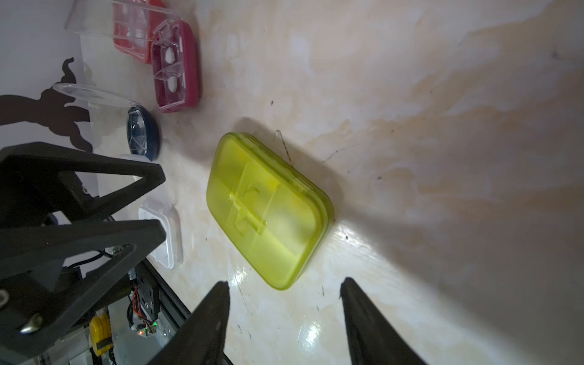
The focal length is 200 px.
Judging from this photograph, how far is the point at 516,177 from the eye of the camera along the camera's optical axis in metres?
0.078

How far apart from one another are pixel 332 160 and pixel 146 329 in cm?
45.5

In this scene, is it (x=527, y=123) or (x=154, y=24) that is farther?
(x=154, y=24)

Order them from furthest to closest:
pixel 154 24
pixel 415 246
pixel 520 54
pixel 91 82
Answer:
pixel 91 82
pixel 154 24
pixel 415 246
pixel 520 54

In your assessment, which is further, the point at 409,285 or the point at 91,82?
the point at 91,82

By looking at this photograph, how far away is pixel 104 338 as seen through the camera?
0.677 metres

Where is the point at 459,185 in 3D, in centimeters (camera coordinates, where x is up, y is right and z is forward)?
(-0.3, 7.5, 8.9)

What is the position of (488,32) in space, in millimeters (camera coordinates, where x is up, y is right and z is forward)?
(52, 78, 78)

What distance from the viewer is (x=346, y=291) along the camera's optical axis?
0.093 m

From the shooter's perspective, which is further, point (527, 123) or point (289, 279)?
point (289, 279)

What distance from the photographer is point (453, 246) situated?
0.304 feet

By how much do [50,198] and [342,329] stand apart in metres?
0.224

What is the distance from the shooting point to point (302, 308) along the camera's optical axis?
0.152 meters

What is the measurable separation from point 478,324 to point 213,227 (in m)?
0.202

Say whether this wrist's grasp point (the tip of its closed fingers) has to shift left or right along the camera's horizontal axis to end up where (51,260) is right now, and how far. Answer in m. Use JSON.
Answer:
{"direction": "left", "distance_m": 0.110}

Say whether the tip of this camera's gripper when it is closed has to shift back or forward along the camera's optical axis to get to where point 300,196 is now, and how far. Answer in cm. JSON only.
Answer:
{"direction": "forward", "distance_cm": 2.2}

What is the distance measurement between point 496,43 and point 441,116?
0.092 feet

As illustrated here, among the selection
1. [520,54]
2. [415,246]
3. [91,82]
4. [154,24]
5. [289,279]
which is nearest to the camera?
[520,54]

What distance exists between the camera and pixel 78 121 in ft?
1.635

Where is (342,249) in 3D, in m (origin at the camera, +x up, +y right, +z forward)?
(-0.041, 0.035, 0.126)

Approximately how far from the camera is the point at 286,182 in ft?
0.402

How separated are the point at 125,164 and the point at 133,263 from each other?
7.5 centimetres

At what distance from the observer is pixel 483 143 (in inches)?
3.25

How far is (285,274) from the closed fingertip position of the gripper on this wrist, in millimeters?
36

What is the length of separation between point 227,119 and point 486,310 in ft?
0.632

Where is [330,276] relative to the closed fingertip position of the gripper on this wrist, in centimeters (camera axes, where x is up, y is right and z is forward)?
(-0.9, 2.8, 3.9)

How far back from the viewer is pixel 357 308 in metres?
0.080
